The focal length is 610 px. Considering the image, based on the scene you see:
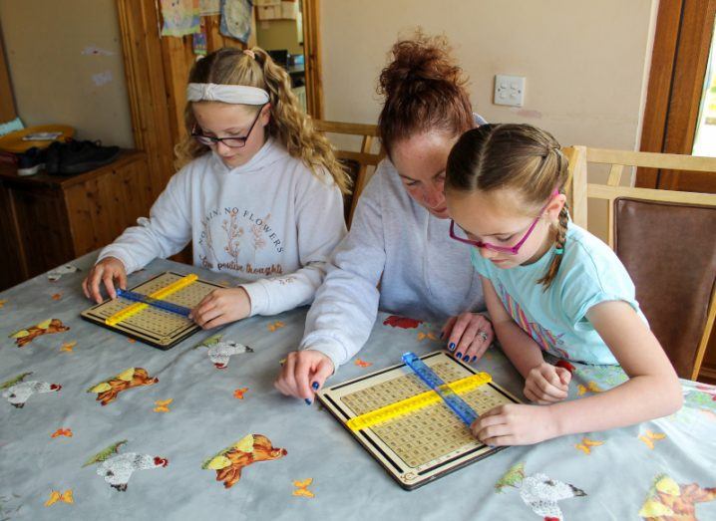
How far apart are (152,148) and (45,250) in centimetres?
65

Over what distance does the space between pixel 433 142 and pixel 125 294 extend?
77 cm

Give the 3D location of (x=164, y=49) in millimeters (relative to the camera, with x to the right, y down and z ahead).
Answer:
(-827, -902, 2619)

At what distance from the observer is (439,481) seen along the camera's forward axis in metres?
0.79

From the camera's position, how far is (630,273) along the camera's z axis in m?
1.41

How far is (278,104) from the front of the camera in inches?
60.0

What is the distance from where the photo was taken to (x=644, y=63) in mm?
1952

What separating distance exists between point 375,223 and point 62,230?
72.3 inches

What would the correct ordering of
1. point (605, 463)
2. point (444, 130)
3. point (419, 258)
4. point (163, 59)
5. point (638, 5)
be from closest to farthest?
1. point (605, 463)
2. point (444, 130)
3. point (419, 258)
4. point (638, 5)
5. point (163, 59)

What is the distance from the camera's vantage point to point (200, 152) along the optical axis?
1.69 metres

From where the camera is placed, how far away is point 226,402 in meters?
0.98

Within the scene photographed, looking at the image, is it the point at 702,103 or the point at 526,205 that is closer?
the point at 526,205

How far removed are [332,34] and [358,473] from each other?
6.83 ft

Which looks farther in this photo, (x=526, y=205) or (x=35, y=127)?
(x=35, y=127)

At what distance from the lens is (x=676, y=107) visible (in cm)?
198

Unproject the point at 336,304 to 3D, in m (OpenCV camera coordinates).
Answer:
(-0.04, 0.08, 1.18)

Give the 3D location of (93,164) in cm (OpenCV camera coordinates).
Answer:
(-114, -41, 264)

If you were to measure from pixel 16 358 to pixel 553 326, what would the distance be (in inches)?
38.3

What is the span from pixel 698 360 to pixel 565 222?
61cm

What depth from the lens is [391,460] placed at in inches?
32.4

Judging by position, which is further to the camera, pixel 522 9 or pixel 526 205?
pixel 522 9

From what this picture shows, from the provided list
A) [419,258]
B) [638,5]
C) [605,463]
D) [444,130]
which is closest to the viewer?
[605,463]

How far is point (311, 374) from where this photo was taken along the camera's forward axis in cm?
101
